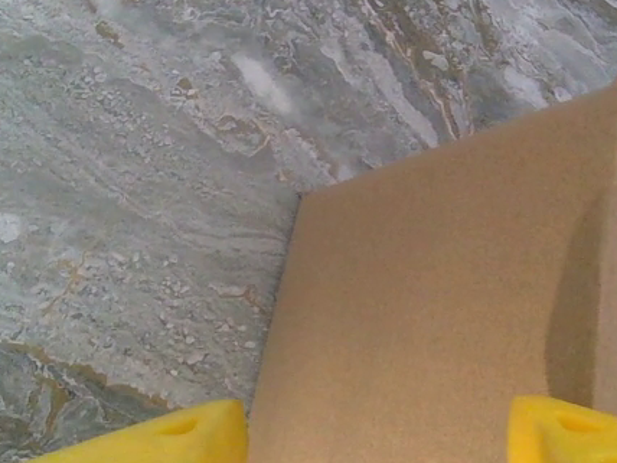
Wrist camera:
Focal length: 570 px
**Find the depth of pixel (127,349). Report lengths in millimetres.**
220mm.

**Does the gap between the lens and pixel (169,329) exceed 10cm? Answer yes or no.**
Yes.

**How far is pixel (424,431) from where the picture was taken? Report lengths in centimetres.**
12.9cm.

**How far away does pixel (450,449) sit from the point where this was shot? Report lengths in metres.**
0.120m.

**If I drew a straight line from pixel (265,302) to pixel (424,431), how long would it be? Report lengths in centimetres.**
12.2cm.

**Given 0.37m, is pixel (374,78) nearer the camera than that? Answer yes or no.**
Yes.

